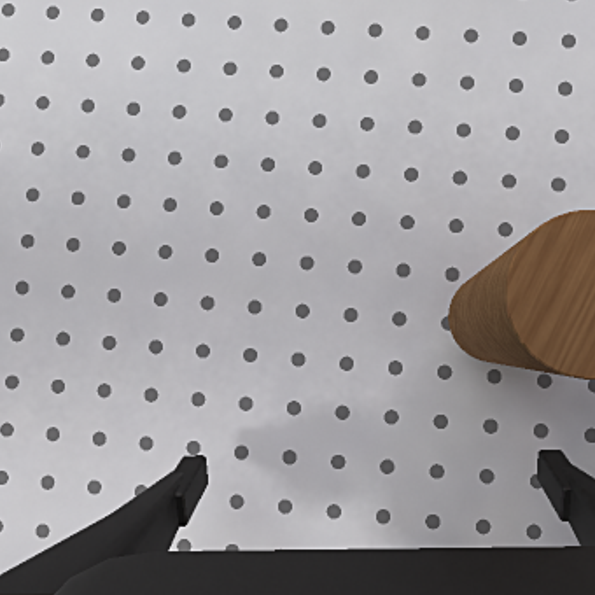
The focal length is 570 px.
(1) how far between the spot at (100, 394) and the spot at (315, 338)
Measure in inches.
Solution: They're about 2.9 inches apart.
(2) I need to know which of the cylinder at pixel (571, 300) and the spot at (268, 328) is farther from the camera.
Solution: It's the spot at (268, 328).
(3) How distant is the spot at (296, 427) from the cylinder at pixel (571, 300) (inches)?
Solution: Around 4.4 inches.
